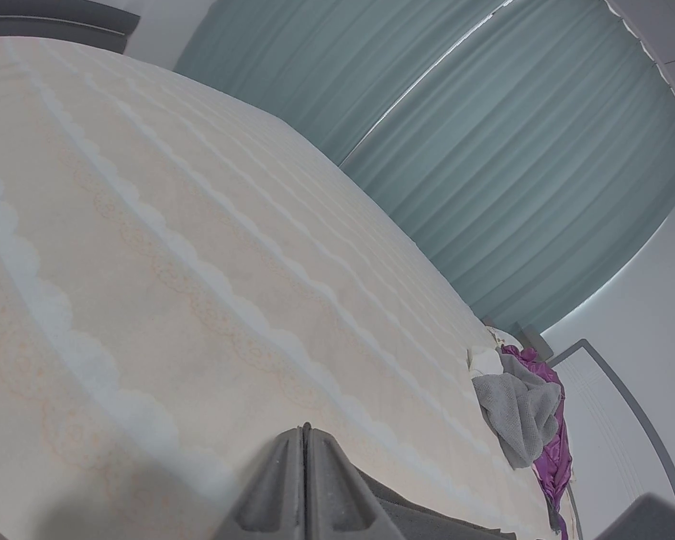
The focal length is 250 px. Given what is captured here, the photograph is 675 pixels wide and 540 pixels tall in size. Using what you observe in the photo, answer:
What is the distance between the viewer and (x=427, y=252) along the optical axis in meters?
1.522

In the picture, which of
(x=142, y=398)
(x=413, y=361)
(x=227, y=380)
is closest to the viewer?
(x=142, y=398)

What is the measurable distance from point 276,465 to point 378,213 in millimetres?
913

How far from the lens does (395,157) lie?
1402 millimetres

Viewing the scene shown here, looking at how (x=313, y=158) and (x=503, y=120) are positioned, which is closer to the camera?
(x=313, y=158)

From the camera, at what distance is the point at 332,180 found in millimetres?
710

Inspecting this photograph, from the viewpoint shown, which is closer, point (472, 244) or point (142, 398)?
point (142, 398)

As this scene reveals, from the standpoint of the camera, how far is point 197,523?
0.145ft

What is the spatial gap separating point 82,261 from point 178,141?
0.194m

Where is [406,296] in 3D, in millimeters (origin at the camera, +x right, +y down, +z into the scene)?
(107, 39, 382)

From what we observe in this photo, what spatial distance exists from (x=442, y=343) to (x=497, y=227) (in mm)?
1326

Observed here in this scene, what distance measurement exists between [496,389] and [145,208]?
461 millimetres

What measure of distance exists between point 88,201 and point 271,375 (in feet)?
0.450

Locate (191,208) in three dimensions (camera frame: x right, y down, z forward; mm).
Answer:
(-99, -45, 154)

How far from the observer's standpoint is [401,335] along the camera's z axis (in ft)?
0.854

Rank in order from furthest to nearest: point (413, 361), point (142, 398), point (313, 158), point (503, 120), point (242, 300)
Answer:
point (503, 120) → point (313, 158) → point (413, 361) → point (242, 300) → point (142, 398)

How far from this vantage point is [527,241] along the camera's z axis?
132.8 cm

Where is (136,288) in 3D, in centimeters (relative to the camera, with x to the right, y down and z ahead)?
(-8.7, 0.5, 8.7)

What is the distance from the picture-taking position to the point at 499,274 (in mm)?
1440

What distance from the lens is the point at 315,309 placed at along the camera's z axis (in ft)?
0.580

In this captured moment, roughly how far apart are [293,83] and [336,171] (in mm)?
946

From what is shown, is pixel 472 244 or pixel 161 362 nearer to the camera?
pixel 161 362

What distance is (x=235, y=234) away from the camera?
0.171 meters
